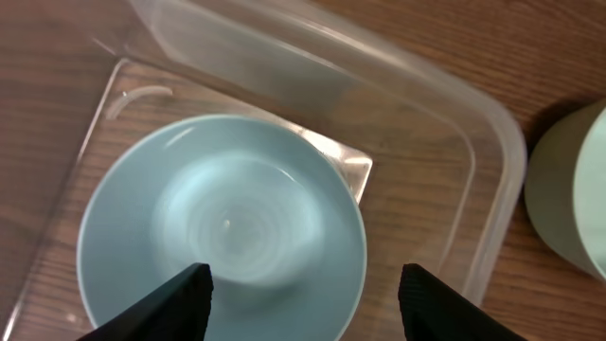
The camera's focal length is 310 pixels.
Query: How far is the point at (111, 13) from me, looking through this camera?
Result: Around 17.3 cm
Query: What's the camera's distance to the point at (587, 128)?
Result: Around 14.6 cm
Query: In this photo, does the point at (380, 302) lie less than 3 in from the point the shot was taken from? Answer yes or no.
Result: No
